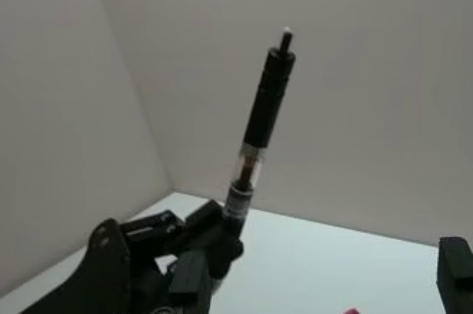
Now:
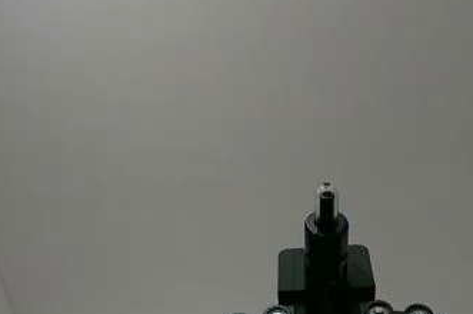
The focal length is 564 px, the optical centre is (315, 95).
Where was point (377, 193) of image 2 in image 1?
[432, 59]
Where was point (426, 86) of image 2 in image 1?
out of view
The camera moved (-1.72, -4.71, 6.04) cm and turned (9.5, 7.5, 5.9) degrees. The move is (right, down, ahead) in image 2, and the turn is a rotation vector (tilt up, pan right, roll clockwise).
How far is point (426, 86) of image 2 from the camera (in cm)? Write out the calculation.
In image 1: out of view, so can't triangulate
Depth ~ 54.5 cm
